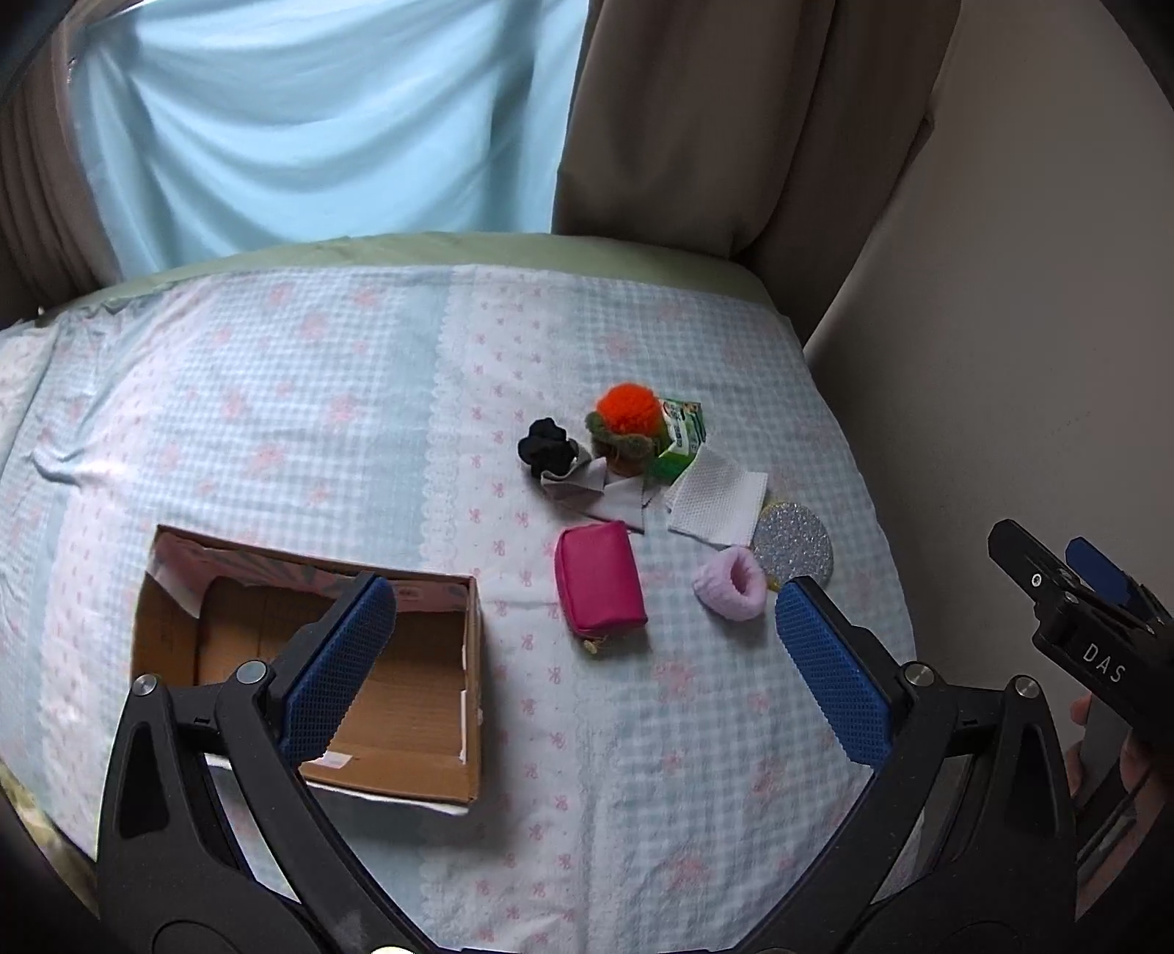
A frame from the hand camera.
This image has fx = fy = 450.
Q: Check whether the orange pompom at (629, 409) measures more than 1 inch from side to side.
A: yes
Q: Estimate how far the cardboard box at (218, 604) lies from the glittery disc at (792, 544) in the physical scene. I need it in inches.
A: roughly 24.2 inches
